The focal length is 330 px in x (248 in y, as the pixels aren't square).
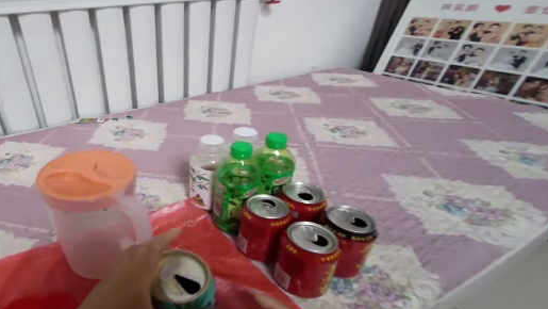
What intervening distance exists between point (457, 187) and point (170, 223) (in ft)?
1.793

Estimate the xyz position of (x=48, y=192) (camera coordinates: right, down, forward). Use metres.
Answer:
(-0.253, 0.067, 0.348)

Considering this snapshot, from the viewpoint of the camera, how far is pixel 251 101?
44.14 inches

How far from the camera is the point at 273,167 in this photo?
60.0cm

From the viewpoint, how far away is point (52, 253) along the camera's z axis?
1.594ft

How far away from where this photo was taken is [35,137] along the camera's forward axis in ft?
2.531

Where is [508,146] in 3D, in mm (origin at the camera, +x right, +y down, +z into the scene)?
(490, -45, 1007)

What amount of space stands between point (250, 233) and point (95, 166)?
24.7 centimetres

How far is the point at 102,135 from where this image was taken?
32.20 inches

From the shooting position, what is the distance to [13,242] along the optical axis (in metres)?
0.478

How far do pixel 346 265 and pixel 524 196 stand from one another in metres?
0.446

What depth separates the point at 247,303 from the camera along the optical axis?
0.495 m

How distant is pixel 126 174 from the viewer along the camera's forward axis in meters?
0.394

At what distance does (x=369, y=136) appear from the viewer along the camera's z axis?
0.973 m

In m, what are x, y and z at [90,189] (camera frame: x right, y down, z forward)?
(-0.207, 0.061, 0.364)
